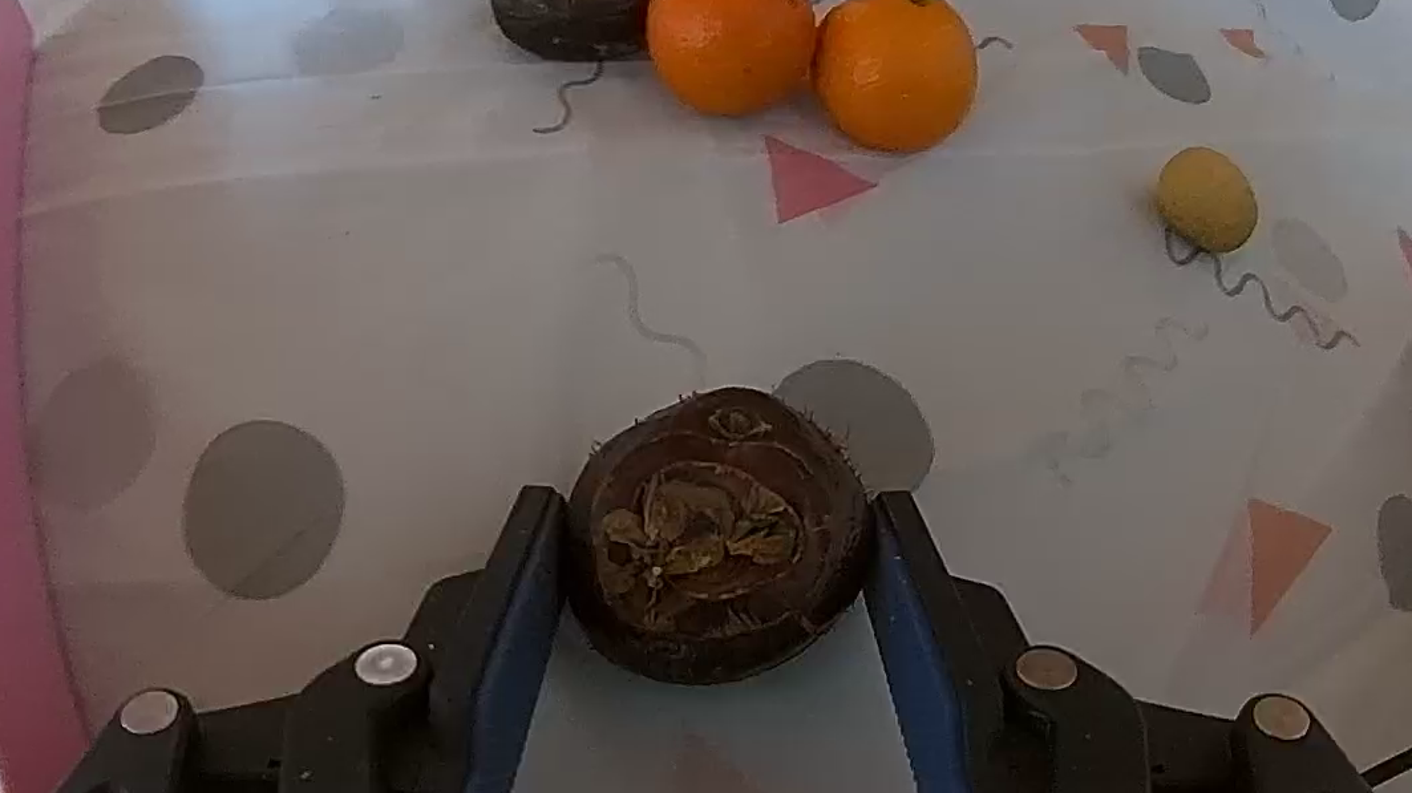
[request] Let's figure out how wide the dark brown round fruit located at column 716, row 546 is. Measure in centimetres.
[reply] 4.3 centimetres
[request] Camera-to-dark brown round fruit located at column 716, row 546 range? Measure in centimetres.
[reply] 10.0 centimetres
